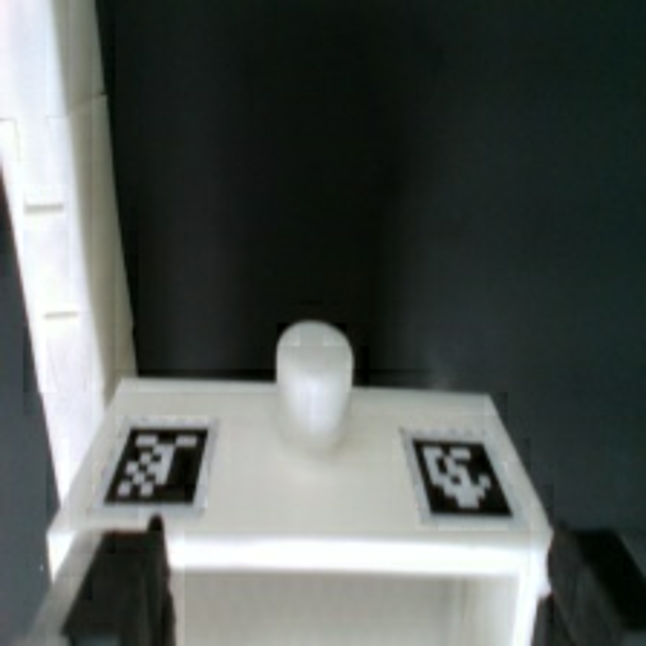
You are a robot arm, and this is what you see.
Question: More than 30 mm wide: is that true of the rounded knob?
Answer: no

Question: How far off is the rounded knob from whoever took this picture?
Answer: 106 mm

